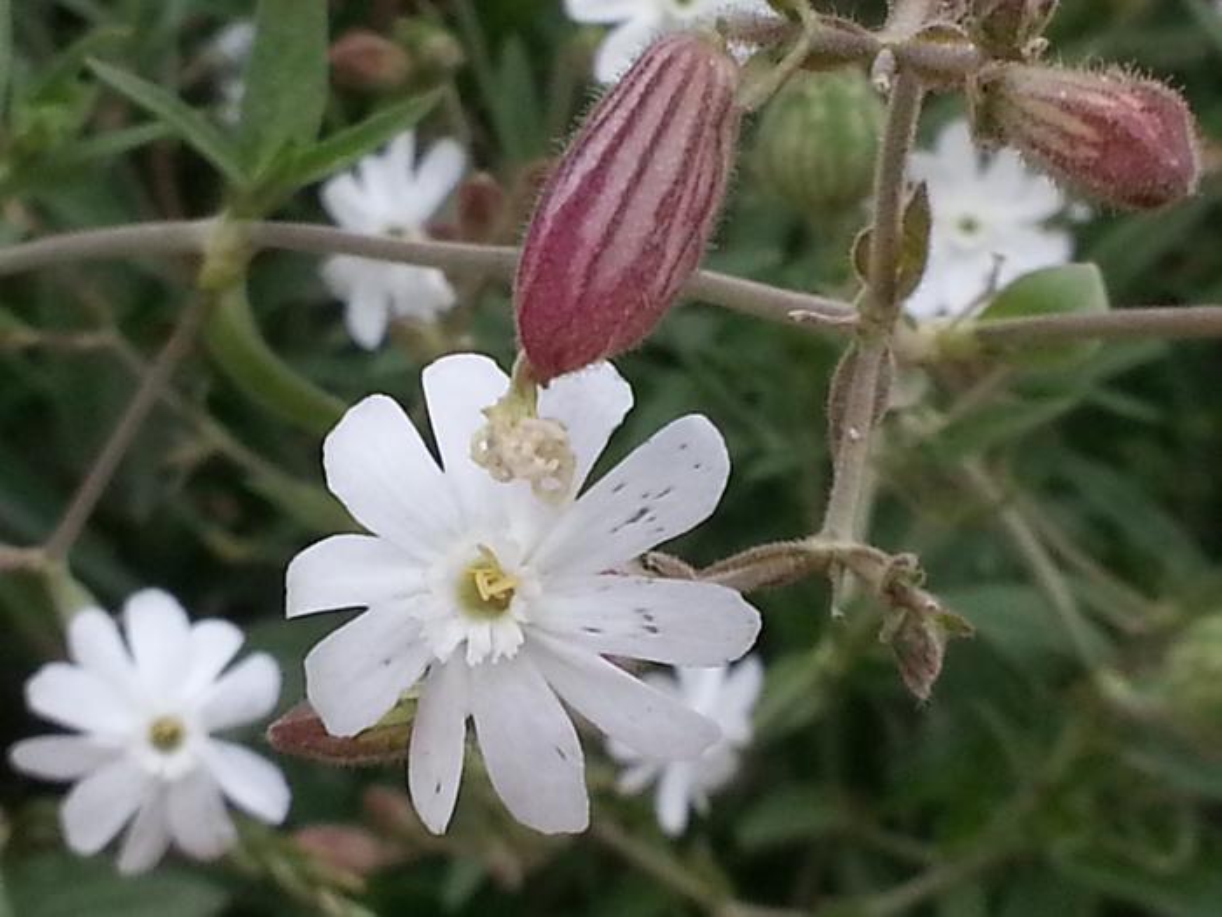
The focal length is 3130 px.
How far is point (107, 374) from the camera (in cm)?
27.4
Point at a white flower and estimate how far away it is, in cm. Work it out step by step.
Position in the image: (512, 592)
Endpoints: (323, 453), (714, 739)
Size in pixels = √((714 − 323)² + (739 − 453)²) = 484 px
True size ≈ 2.7 cm
Depth = focal length × true size ÷ size in pixels = 3130 × 2.7 ÷ 484 = 17.5 cm
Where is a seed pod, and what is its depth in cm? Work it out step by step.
Position in the image: (629, 208)
Endpoints: (542, 379), (713, 37)
Size in pixels = √((713 − 542)² + (379 − 37)²) = 382 px
True size ≈ 2.1 cm
Depth = focal length × true size ÷ size in pixels = 3130 × 2.1 ÷ 382 = 17.2 cm
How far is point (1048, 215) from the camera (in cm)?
27.3
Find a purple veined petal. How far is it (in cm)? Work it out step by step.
Position in the image: (650, 619)
Endpoints: (540, 606), (758, 629)
Size in pixels = √((758 − 540)² + (629 − 606)²) = 219 px
True size ≈ 1.2 cm
Depth = focal length × true size ÷ size in pixels = 3130 × 1.2 ÷ 219 = 17.2 cm
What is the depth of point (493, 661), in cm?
17.4
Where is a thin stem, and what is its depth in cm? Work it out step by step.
Position in the image: (123, 434)
Endpoints: (53, 559), (203, 301)
Size in pixels = √((203 − 53)² + (559 − 301)²) = 298 px
True size ≈ 2.1 cm
Depth = focal length × true size ÷ size in pixels = 3130 × 2.1 ÷ 298 = 22.1 cm
